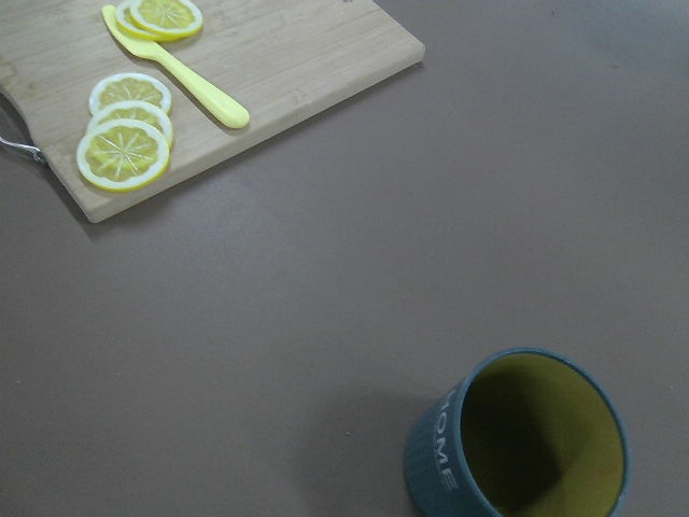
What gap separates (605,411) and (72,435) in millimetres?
277

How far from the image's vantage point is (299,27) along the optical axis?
45.0 cm

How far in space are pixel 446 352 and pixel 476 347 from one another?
2.3cm

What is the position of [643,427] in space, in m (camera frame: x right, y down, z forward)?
(0.201, 0.111, 0.336)

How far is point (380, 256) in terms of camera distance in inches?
14.42

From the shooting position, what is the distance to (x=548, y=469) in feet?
0.91

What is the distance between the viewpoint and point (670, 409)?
34.5 centimetres

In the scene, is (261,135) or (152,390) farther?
(261,135)

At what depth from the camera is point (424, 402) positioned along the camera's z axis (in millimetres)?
319

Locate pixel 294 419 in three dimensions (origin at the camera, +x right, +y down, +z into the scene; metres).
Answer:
(-0.030, 0.095, 0.301)

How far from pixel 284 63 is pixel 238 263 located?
18.8 centimetres

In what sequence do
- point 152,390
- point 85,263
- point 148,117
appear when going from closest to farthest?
point 152,390 < point 85,263 < point 148,117

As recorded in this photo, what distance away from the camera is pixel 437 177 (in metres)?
0.41

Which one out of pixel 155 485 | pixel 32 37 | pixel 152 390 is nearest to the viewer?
pixel 155 485

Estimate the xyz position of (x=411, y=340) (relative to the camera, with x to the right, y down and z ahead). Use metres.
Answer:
(0.045, 0.054, 0.338)

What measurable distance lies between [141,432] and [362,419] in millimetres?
128

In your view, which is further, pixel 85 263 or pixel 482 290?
pixel 482 290

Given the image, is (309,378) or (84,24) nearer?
(309,378)

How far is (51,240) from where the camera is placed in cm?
32.9

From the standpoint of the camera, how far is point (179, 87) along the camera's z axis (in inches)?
15.29

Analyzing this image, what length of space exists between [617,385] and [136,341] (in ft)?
1.06

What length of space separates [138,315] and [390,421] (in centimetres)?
17.1

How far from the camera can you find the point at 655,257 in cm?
41.0
